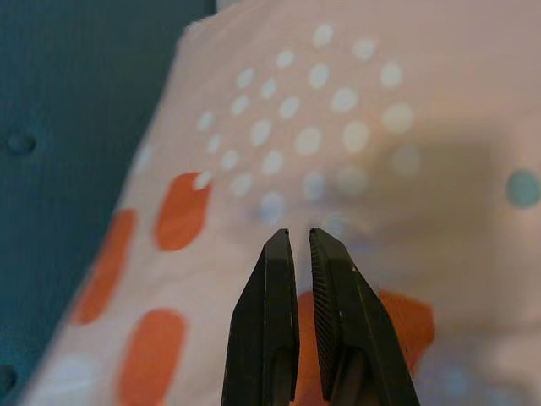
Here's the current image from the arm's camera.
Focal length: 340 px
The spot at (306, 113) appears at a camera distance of 15.2 centimeters.
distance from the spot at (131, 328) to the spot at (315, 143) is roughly 11.2 centimeters
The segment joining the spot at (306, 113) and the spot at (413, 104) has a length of 4.5 centimeters.
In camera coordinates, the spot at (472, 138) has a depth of 11.7 centimeters.
